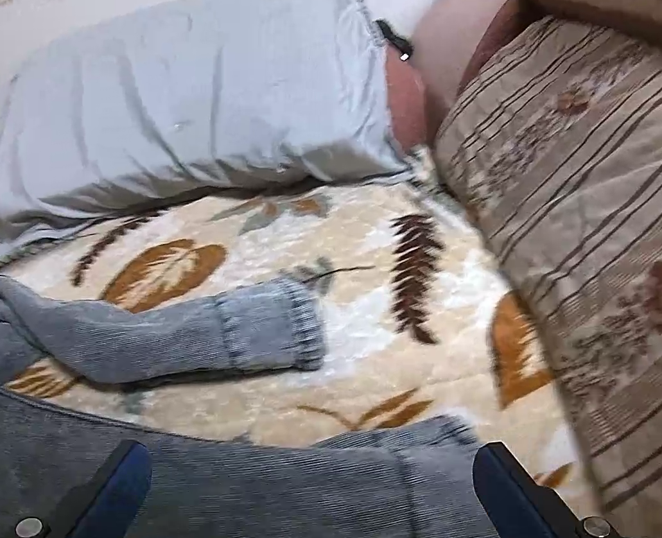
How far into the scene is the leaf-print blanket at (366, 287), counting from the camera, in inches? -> 14.6 in
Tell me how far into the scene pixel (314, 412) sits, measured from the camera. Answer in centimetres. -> 25.6 cm
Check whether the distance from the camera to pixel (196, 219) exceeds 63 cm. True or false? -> False
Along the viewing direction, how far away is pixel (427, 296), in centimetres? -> 36.1 cm
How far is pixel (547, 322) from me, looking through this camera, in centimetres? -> 30.3 cm
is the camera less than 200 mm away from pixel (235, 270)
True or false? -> False
